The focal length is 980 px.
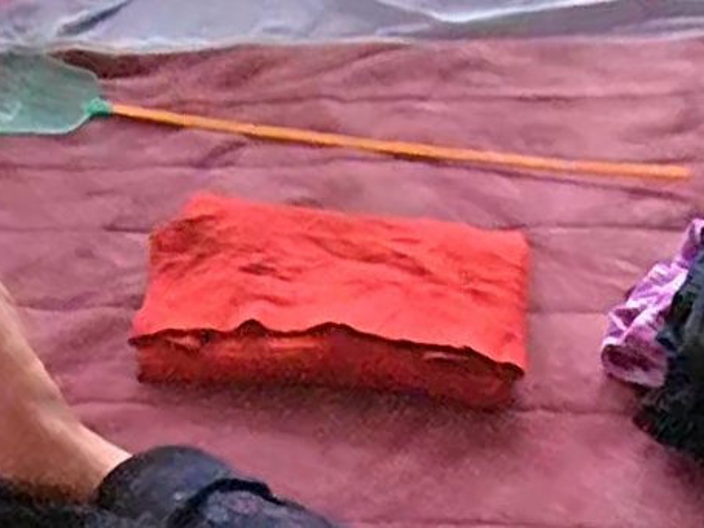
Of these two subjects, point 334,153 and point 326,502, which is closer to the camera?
point 326,502

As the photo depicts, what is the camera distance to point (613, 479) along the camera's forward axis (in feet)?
2.303

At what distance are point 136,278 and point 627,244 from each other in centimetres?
43.8

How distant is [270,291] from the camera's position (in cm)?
81.2

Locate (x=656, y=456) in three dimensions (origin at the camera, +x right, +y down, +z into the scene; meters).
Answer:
(0.216, 0.136, 0.698)

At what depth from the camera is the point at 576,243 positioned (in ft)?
2.907

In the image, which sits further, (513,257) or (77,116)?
(77,116)

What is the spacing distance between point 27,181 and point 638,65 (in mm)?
667

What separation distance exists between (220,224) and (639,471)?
401 mm

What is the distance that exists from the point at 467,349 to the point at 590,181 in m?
0.271

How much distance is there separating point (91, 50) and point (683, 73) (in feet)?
2.155

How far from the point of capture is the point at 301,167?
963 millimetres

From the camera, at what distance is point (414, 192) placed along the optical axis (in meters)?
0.949

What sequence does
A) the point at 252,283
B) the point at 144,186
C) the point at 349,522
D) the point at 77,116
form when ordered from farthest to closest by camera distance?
the point at 77,116
the point at 144,186
the point at 252,283
the point at 349,522

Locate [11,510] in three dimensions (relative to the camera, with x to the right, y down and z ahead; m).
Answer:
(-0.231, 0.167, 0.655)

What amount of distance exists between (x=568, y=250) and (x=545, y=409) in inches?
7.05

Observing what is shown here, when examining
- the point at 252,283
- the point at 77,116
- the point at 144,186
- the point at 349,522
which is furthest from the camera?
the point at 77,116

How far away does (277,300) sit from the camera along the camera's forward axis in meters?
0.807

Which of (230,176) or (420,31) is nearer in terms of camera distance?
(230,176)

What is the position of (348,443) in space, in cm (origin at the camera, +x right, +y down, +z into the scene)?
(-0.3, 13.6, 73.7)

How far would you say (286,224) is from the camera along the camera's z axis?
2.965ft

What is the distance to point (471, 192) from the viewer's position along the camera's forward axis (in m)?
0.939

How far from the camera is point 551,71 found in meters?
1.040
